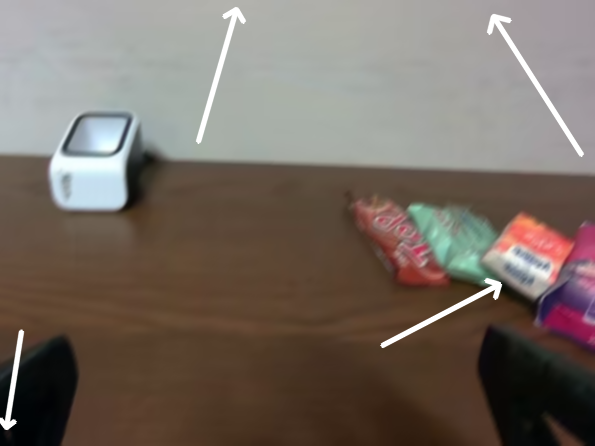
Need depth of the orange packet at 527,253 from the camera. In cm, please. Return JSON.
{"result_cm": 35.0}
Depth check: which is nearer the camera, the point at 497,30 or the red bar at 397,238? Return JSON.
{"result": "red bar at 397,238"}
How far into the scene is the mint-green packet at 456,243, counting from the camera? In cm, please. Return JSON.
{"result_cm": 40.2}
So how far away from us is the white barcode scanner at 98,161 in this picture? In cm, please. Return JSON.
{"result_cm": 44.1}
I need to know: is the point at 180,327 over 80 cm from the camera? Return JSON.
{"result": false}
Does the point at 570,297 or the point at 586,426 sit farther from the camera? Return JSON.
{"result": "point at 570,297"}
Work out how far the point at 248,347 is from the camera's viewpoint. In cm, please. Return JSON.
{"result_cm": 31.0}
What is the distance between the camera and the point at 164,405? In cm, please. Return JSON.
{"result_cm": 26.2}
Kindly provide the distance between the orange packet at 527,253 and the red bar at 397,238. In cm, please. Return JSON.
{"result_cm": 11.3}
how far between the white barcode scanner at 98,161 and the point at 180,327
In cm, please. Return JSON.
{"result_cm": 23.4}
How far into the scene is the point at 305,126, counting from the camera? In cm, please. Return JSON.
{"result_cm": 59.7}
